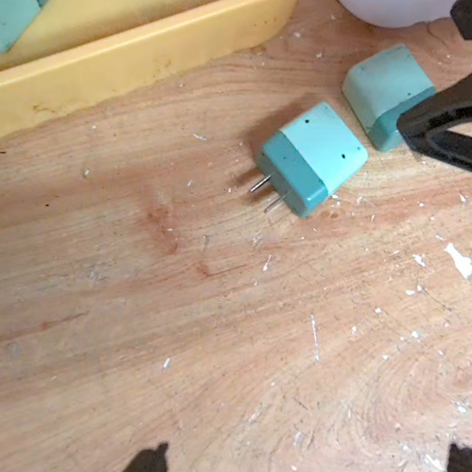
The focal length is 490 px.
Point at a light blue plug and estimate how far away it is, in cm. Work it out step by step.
Location: (388, 83)
Opposite edges: (357, 117), (427, 75)
Size in pixels = sqrt((427 - 357)**2 + (117 - 75)**2) = 82 px
Physical size ~ 4.6 cm
Distance = focal length * physical size / size in pixels = 490 * 4.6 / 82 = 27.5 cm
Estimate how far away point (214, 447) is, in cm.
23.1
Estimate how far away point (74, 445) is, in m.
0.221
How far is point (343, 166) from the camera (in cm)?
25.6
